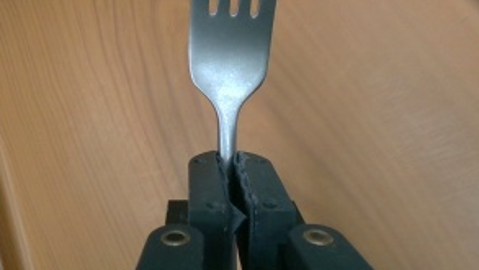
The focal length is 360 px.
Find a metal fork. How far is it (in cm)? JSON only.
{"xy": [229, 36], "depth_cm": 10.2}
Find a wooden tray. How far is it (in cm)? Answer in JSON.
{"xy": [393, 121], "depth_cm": 15.3}
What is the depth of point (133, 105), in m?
0.20
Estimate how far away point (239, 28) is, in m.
0.10
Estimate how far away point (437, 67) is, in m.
0.15
